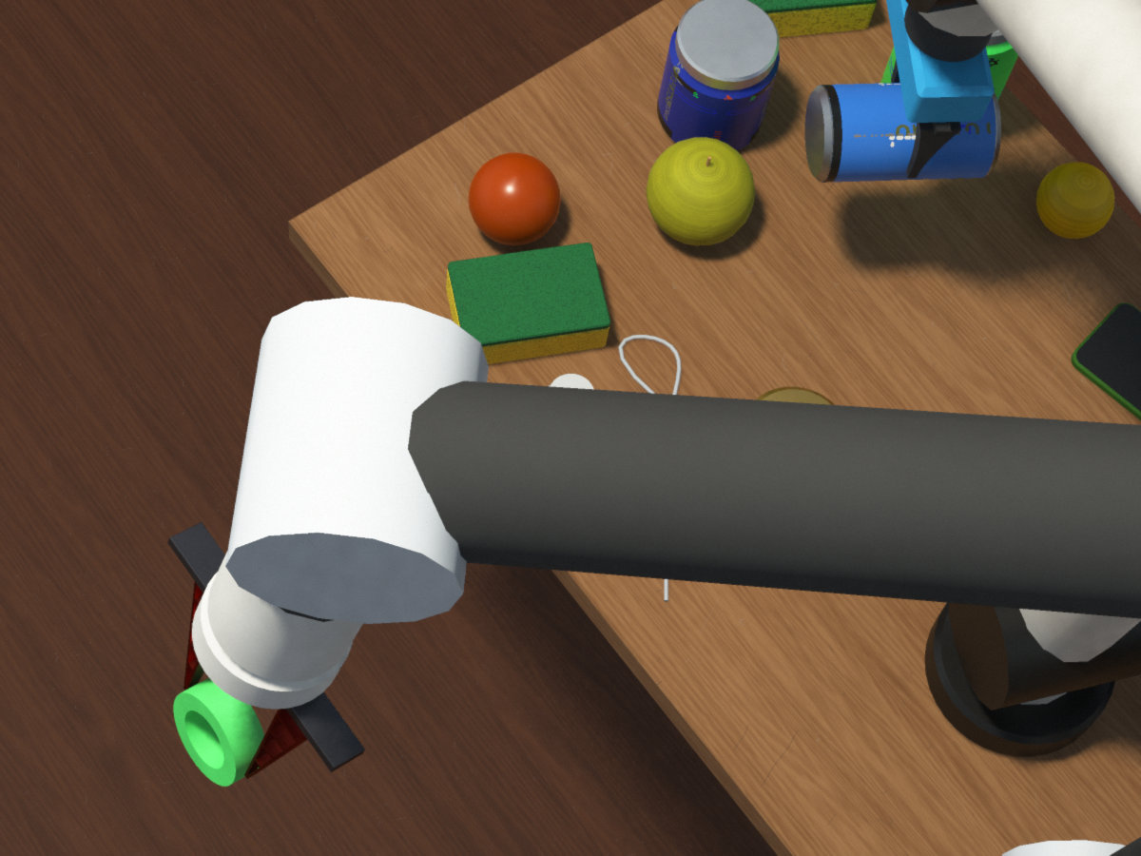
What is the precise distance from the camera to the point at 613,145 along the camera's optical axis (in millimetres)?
1765

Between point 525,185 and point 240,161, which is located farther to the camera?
point 240,161

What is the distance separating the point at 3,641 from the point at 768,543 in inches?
66.91

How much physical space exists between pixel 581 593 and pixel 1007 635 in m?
0.303

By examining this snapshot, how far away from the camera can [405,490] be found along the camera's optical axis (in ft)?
2.988

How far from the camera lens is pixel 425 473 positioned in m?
0.916

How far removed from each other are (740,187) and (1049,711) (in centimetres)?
42.7

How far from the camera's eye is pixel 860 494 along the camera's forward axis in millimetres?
878

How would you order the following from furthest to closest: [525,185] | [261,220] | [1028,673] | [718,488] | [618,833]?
[261,220] → [618,833] → [525,185] → [1028,673] → [718,488]

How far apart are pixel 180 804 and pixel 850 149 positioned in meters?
1.148

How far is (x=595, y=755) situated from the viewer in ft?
8.032

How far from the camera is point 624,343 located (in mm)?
1692

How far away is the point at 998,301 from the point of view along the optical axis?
5.698 feet

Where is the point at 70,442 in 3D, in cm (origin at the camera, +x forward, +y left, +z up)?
(254.7, 54.0, -1.6)

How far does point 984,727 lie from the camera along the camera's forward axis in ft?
5.115

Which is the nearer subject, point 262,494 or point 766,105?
point 262,494

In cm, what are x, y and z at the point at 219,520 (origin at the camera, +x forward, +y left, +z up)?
(252.3, 37.6, -9.9)
